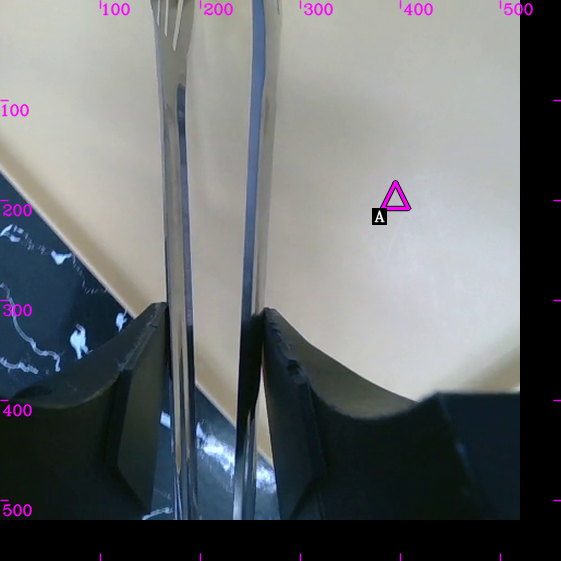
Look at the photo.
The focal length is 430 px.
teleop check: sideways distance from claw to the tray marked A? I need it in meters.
right: 0.074

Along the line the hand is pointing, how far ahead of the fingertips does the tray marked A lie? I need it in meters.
0.054

